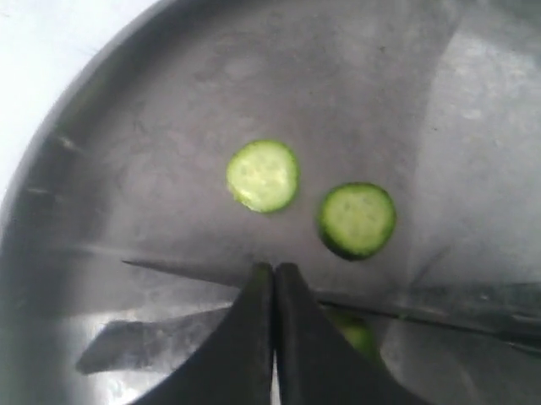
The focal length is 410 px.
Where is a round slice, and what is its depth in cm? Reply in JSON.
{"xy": [264, 169], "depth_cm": 13.8}
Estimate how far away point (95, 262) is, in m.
0.133
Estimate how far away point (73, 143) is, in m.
0.135
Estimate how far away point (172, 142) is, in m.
0.141
